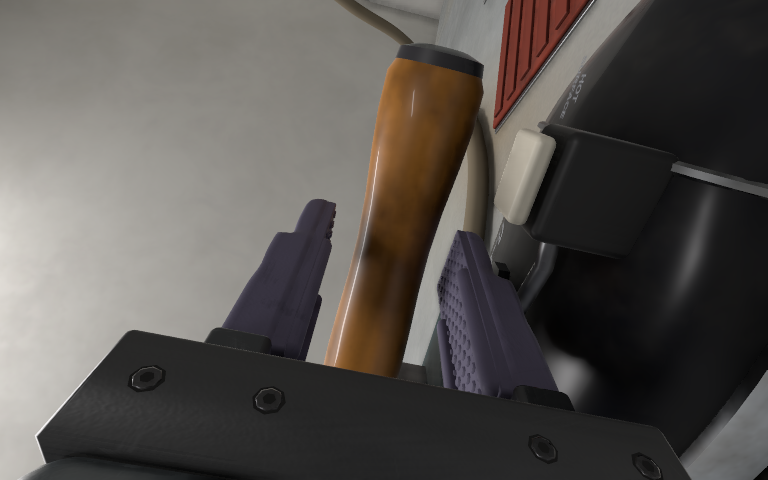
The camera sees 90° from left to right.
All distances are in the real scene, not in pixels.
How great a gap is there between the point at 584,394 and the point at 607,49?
0.383ft

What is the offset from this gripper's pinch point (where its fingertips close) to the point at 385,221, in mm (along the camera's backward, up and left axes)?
(14, 9, 2)

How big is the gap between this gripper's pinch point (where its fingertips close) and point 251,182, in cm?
100.4

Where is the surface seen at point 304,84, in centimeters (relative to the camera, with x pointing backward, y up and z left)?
(-118.7, 47.6, 24.3)

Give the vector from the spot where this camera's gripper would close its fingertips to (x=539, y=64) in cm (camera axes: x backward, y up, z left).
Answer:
(-15.5, 14.2, -12.2)

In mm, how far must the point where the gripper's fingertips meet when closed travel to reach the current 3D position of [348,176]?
988

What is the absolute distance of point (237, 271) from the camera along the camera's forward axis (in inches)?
39.31

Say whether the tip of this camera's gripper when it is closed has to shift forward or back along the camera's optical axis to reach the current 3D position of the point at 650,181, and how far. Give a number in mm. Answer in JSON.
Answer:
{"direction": "back", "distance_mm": 57}

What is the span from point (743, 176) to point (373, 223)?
102mm

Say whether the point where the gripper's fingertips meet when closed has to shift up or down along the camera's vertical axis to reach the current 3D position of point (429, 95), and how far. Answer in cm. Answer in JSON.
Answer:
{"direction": "up", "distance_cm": 4.7}

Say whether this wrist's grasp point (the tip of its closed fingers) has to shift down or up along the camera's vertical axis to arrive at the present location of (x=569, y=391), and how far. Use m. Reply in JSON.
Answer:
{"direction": "down", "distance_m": 0.044}

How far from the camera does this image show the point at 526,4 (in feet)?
1.184

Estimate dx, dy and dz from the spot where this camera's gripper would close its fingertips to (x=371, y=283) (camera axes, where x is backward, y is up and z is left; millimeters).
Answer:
(4, -14, 7)

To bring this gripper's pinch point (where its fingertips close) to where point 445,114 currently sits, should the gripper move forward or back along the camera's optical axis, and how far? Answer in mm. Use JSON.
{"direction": "back", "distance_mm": 31}

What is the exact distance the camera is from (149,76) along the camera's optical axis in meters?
1.124

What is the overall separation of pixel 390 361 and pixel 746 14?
153 millimetres

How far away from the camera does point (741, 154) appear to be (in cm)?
8.8

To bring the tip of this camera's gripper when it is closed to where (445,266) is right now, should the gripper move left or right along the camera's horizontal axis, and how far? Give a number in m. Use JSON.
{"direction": "right", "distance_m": 0.022}

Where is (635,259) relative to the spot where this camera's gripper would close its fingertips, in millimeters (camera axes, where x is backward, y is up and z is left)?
(51, -3, -65)

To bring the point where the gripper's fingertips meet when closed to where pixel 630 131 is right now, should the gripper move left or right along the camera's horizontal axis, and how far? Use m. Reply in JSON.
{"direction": "right", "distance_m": 0.068}
